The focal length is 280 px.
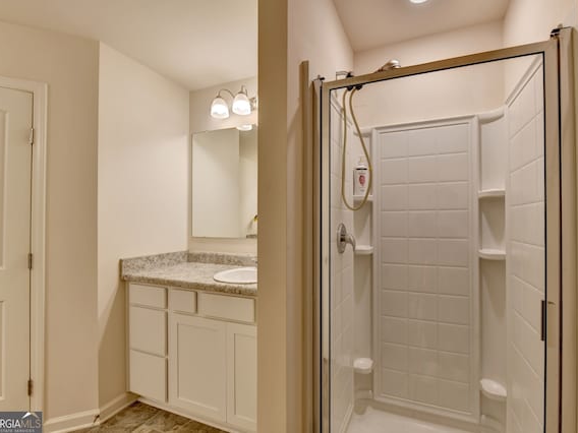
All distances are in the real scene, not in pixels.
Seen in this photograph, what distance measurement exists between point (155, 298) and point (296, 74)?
159 cm

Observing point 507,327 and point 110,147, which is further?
point 110,147

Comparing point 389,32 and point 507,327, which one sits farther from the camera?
point 389,32

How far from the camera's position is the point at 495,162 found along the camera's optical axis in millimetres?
1358

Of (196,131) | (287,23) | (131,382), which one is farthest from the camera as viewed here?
(196,131)

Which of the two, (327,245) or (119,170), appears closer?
(327,245)

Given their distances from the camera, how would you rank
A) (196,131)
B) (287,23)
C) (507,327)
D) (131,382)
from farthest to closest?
(196,131) → (131,382) → (507,327) → (287,23)

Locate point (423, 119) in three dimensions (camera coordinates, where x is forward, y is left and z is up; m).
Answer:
(1.52, -0.75, 0.53)

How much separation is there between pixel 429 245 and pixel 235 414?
4.77 feet

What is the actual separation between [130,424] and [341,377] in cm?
139

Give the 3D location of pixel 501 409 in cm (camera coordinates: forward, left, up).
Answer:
(133, -104, -94)

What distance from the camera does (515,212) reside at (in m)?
1.24

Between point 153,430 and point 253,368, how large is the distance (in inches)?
31.4

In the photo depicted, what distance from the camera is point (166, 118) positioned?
2323 mm

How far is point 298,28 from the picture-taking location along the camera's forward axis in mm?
1181

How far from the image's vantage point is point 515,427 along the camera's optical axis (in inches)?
48.3

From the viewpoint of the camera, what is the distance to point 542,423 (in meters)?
0.95

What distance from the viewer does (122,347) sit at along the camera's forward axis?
2.00m

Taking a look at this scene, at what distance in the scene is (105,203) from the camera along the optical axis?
6.18 feet

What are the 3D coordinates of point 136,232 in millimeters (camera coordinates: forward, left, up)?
(2086, 1078, -113)

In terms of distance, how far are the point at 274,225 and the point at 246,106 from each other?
1.39 m

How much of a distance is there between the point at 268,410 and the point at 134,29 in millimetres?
2167

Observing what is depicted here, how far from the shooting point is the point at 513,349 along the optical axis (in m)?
1.25
